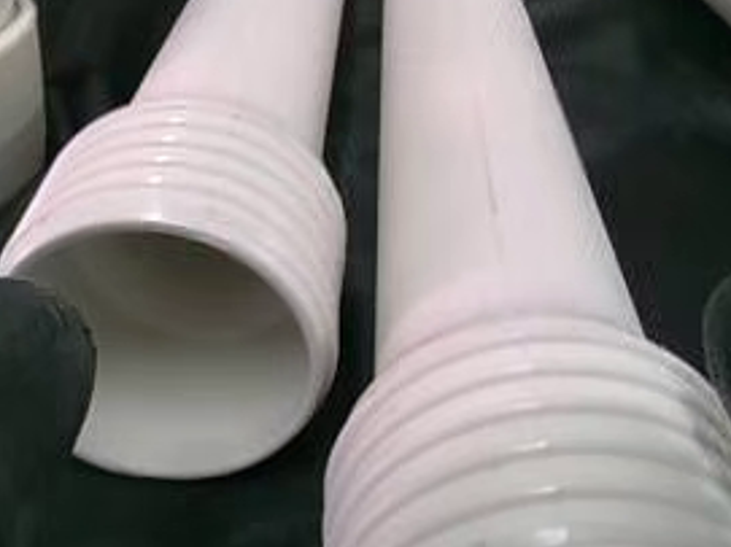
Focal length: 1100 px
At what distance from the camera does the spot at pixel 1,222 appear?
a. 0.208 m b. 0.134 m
a
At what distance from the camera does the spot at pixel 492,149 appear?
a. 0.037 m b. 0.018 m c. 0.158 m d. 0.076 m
c
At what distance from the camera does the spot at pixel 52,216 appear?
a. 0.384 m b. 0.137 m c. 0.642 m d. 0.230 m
b
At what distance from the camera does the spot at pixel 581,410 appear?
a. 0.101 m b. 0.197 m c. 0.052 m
a
